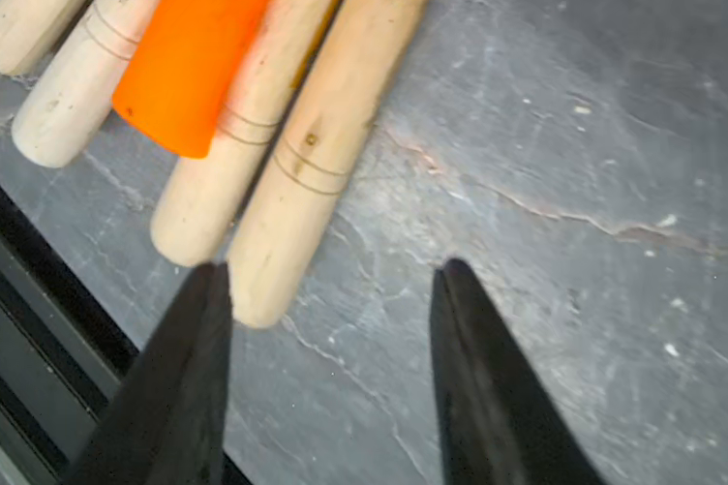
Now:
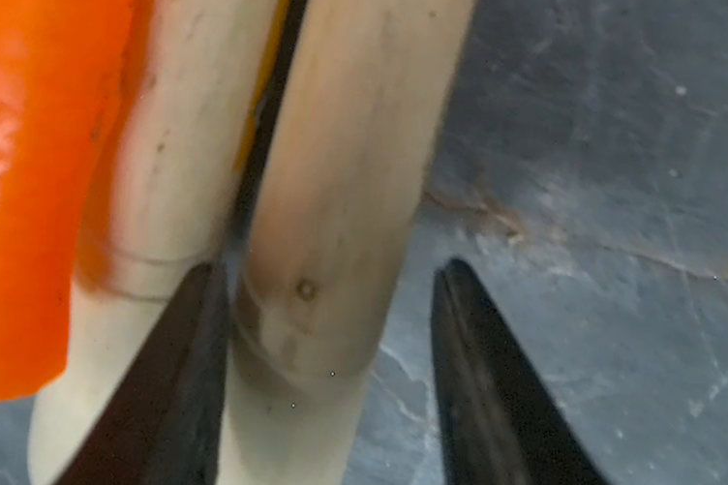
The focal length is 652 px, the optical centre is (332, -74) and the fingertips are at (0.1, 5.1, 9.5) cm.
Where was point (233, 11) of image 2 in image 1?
[307, 6]
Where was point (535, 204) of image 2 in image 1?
[446, 152]
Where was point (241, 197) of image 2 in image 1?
[292, 97]
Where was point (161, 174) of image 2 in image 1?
[258, 75]
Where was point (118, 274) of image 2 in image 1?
[229, 123]
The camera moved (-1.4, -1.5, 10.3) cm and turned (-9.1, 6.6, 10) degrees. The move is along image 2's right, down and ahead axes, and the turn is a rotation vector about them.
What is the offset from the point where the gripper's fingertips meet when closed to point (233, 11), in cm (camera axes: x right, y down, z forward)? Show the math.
Match in image 1: (307, 6)
Lens distortion: small
With the camera's turn undone = (307, 6) rotated by (9.1, -6.6, -10) degrees = (237, -88)
Disparity in y = -88 - 11 = -99 px
Pixels from centre = -88 - (-74) = -14 px
Depth = (focal length · move down - pixels from centre · move ahead) / disparity = (652 · (-1.5) - (-14) · 10.3) / (-99) = (-978 - (-144.2)) / (-99) = -833.8 / (-99) = 8.4 cm
Right of the camera = (x - centre x) · depth / focal length = (233 - 332) · 8.4 / 652 = -1.3 cm
Down from the camera = (y - centre y) · depth / focal length = (11 - (-74)) · 8.4 / 652 = 1.1 cm
Offset = (right, down, depth) - fingertips = (-1.3, 1.1, 8.4) - (0.1, 5.1, 9.5) = (-1.4, -4.0, -1.1) cm
Would closing now pinch that exact spot? no
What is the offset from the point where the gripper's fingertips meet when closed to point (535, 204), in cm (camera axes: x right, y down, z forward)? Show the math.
Match in image 1: (446, 152)
Lens distortion: small
With the camera's turn undone = (446, 152) rotated by (9.1, -6.6, -10) degrees = (394, 24)
Disparity in y = 24 - 204 = -180 px
Pixels from centre = 24 - (-74) = 98 px
Depth = (focal length · move down - pixels from centre · move ahead) / disparity = (652 · (-1.5) - 98 · 10.3) / (-180) = (-978 - 1009.4) / (-180) = -1987.4 / (-180) = 11.0 cm
Right of the camera ≈ 3.5 cm
Down from the camera ≈ 4.4 cm
Offset = (right, down, depth) - fingertips = (3.5, 4.4, 11.0) - (0.1, 5.1, 9.5) = (3.4, -0.7, 1.5) cm
Would closing now pinch that exact spot? no
